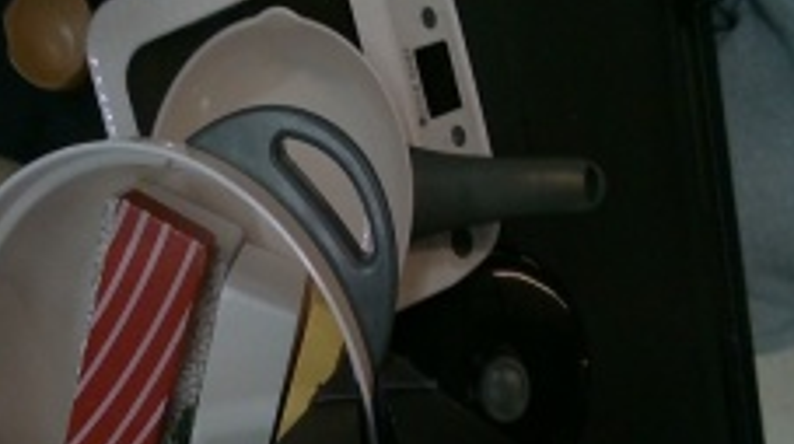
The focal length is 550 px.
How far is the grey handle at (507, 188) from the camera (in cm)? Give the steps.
Real span ≈ 8.9 cm
Edges: (414, 188), (603, 188)
Span in the image = 603 - 414 = 189 px
Distance from the camera = focal length × real span / span in the image = 550 × 8.9 / 189 = 25.9 cm
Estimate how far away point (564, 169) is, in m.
0.252
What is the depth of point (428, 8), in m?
0.285
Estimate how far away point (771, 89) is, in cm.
46.5
